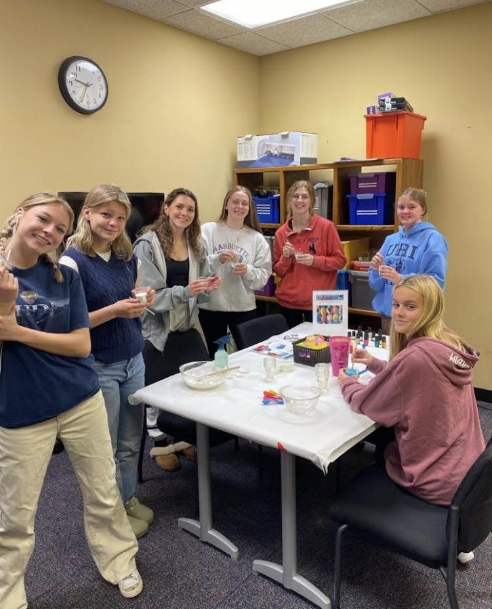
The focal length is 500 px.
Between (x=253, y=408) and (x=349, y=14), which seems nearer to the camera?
(x=253, y=408)

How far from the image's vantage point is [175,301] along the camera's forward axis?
8.45ft

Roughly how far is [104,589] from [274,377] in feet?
3.62

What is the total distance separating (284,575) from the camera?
1.97m

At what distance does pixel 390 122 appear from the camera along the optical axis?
367 centimetres

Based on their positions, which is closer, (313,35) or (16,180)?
(16,180)

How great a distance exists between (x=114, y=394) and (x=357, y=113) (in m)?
3.31

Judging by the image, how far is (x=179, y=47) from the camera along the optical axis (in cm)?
404

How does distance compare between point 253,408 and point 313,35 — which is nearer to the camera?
point 253,408

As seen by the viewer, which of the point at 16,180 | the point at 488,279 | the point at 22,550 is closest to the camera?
the point at 22,550

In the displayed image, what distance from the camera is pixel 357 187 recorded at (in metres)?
3.93

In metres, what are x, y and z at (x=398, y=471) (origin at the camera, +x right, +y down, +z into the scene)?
(0.57, 0.62, 1.87)

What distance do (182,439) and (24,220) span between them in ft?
4.21

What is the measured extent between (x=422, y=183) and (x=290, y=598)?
320 cm

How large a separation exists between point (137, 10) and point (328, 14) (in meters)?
1.40

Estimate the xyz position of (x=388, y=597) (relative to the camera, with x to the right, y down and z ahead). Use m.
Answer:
(0.55, 1.13, 1.93)

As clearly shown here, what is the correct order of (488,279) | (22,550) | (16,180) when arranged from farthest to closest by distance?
(488,279) > (16,180) > (22,550)

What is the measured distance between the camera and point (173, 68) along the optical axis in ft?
13.2

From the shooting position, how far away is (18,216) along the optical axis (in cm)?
163

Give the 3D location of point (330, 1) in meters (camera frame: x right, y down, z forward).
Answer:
(0.60, -2.14, 3.53)

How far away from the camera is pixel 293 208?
3479 mm

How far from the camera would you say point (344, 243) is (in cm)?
398

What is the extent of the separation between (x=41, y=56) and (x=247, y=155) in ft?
6.21
